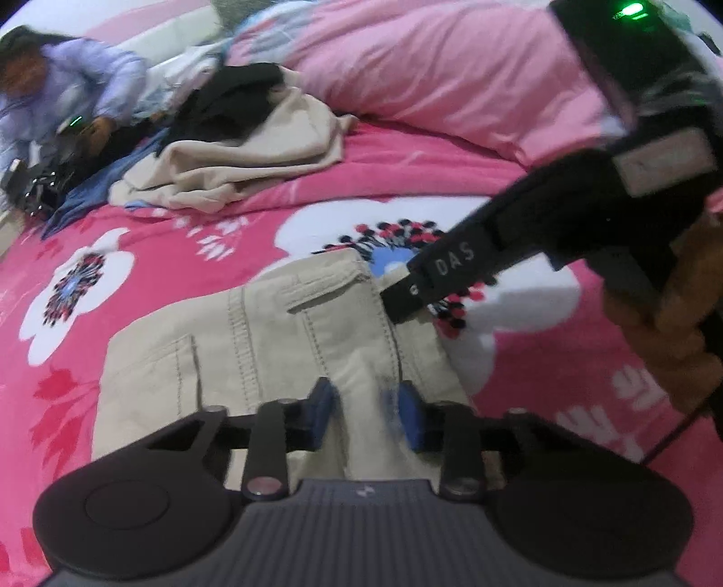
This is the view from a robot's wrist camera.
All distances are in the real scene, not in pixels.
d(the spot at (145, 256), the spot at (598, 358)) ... 40.7 centimeters
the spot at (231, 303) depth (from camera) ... 15.7 centimeters
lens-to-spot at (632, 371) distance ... 15.8 centimeters
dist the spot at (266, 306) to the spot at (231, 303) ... 2.0 centimeters
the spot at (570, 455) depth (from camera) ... 6.3 centimeters
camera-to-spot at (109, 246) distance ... 32.6 centimeters
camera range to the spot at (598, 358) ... 16.9 centimeters
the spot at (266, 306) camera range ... 15.4 centimeters
